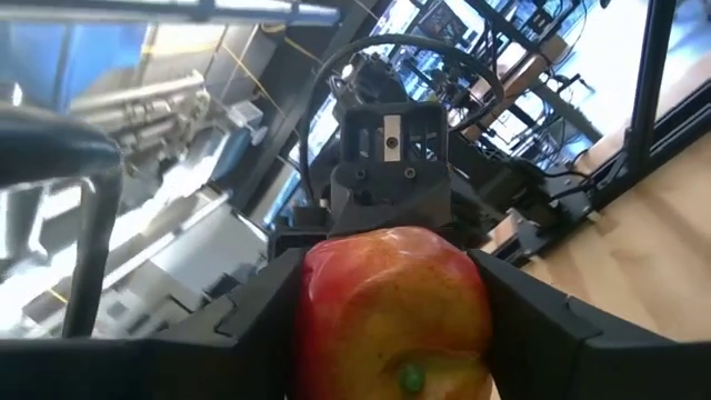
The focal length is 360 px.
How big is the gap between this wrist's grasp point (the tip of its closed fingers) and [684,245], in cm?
46.8

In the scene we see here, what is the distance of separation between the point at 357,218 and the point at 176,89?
13.271 ft

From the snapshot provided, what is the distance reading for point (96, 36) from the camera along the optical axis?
8.565ft

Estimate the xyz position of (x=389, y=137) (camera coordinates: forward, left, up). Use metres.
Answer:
(0.197, -0.017, 0.036)

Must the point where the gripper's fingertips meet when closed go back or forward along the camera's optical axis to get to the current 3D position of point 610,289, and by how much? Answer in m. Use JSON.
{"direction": "forward", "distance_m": 0.343}

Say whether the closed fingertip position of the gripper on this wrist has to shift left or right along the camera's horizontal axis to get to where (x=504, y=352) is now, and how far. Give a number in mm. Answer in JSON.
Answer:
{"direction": "right", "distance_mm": 23}

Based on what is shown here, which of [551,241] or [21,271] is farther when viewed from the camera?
[21,271]

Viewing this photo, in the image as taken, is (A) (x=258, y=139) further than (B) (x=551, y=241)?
Yes

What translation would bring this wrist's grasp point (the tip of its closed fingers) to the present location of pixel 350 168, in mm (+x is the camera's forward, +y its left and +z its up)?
(81, 14, 38)

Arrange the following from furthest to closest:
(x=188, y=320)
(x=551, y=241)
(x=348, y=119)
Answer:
(x=551, y=241), (x=348, y=119), (x=188, y=320)

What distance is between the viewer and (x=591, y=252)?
0.528 meters

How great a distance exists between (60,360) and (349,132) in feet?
0.566

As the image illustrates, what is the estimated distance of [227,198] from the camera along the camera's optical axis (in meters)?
4.957

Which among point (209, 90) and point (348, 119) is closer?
point (348, 119)

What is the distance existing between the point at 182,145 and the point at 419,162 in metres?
4.468

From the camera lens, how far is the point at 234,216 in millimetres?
4899

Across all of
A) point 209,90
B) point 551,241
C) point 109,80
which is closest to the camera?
point 551,241

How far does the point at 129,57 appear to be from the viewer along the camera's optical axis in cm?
294.0

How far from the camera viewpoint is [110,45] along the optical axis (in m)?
2.739

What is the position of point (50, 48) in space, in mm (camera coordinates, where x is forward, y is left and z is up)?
(2388, 2058, 1043)

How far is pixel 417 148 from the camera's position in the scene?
19.9 centimetres

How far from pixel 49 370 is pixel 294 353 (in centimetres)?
5.2

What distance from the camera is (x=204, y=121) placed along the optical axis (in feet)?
13.750

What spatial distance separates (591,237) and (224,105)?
14.554 ft

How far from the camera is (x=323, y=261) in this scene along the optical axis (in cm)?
8.9

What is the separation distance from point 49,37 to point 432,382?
3260 mm

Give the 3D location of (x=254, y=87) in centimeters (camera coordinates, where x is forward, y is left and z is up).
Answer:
(454.5, 130.2, 147.8)
